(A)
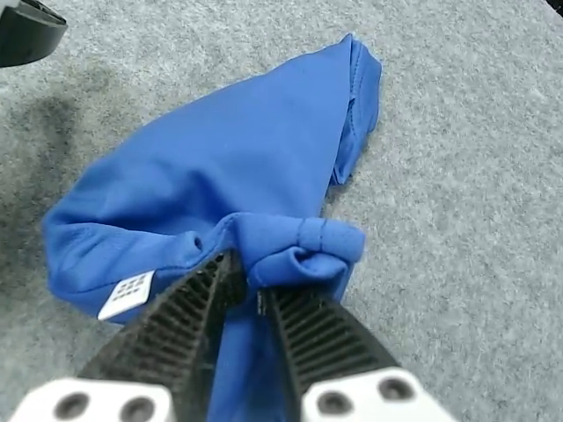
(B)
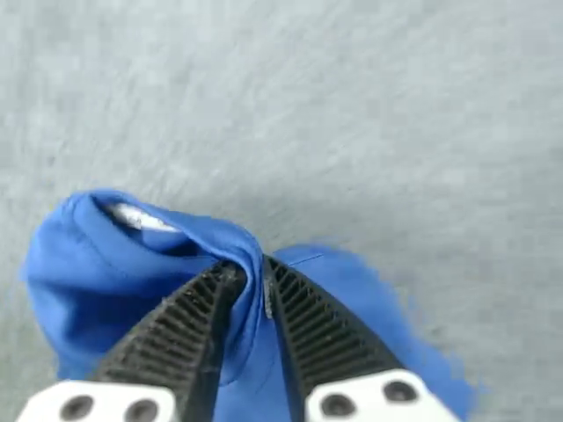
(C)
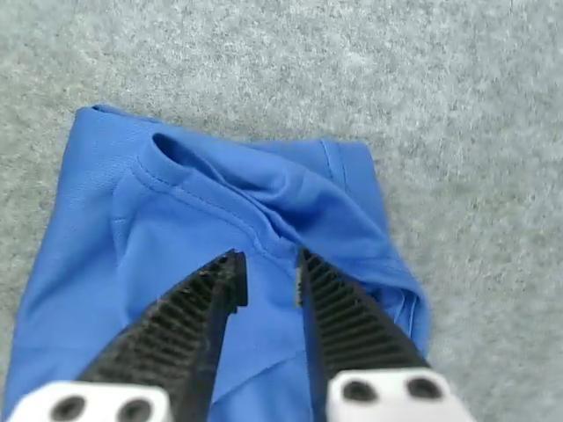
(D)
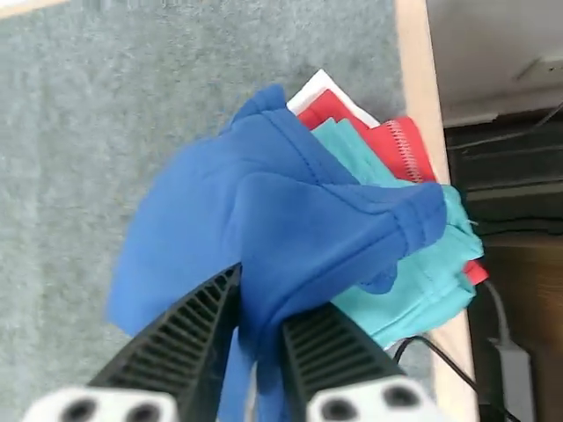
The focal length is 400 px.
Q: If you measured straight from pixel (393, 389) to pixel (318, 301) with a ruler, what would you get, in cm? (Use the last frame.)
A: ~3.5 centimetres
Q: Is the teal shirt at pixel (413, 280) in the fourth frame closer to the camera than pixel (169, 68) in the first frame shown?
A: yes
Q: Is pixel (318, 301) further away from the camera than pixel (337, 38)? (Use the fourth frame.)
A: no
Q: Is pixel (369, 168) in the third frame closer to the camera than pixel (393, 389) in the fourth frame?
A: no
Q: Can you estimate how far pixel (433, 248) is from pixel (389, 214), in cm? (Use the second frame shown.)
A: ~3.1 centimetres
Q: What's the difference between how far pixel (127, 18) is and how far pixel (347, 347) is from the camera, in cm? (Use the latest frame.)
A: ~23.5 centimetres
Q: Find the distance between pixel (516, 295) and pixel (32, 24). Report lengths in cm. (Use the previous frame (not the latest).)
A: ~28.8 centimetres
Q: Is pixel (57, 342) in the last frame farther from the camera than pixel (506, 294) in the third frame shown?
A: yes
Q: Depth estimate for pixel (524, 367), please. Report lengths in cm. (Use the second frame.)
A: ~22.6 centimetres
